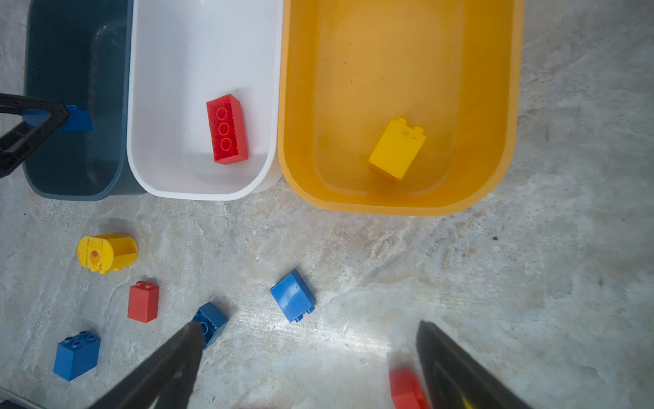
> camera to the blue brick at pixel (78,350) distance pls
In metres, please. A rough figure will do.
0.30 metres
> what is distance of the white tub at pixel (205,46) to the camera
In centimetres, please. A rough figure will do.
28 centimetres
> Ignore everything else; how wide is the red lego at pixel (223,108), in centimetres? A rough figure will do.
4 centimetres
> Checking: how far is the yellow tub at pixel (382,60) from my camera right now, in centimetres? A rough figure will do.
23 centimetres
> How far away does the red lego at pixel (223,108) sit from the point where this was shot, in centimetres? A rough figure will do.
25 centimetres
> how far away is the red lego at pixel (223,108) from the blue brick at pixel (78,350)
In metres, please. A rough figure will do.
0.36 metres
